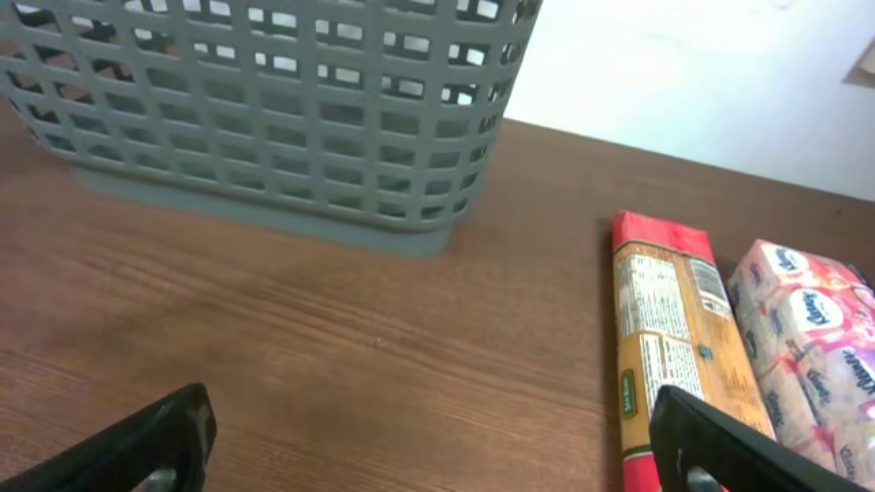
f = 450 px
Operator: Is 40 cm more than the distance from the fingertips to the red-orange packet located at 671,340? Yes or no?
Robot: Yes.
